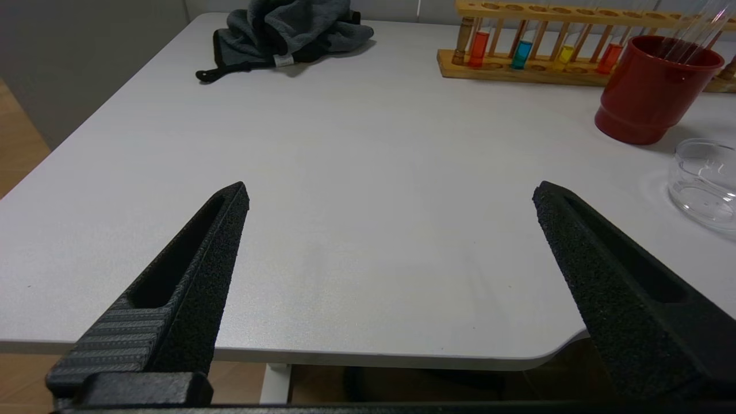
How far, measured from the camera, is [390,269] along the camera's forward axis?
264mm

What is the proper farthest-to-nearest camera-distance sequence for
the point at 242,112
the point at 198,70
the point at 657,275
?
the point at 198,70 → the point at 242,112 → the point at 657,275

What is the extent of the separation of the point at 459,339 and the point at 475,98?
0.306 m

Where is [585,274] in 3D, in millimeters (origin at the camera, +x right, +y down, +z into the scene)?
(58, 18, 96)

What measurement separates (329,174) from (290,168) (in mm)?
36

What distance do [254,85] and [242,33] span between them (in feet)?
0.434

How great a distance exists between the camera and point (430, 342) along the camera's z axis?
0.744 feet

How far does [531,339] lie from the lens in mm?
231

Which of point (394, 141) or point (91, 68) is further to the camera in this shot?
point (91, 68)

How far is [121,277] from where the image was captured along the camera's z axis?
25.1 centimetres

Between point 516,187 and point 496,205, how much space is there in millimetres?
34

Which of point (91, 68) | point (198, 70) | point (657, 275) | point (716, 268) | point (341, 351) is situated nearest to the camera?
point (657, 275)

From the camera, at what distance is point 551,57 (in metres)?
0.505

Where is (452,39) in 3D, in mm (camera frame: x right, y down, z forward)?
(136, -252, 566)

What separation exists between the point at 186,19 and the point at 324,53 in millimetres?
353

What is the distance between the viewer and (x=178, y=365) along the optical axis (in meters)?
0.074

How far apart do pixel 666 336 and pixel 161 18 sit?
83.9cm

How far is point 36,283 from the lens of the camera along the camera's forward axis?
0.245 m

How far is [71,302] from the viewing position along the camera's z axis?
23.6 cm

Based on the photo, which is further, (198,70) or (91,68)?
(91,68)

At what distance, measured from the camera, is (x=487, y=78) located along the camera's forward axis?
483 millimetres

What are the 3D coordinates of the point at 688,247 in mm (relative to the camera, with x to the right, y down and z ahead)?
(256, 34, 290)

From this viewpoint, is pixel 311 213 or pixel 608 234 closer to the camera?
pixel 608 234
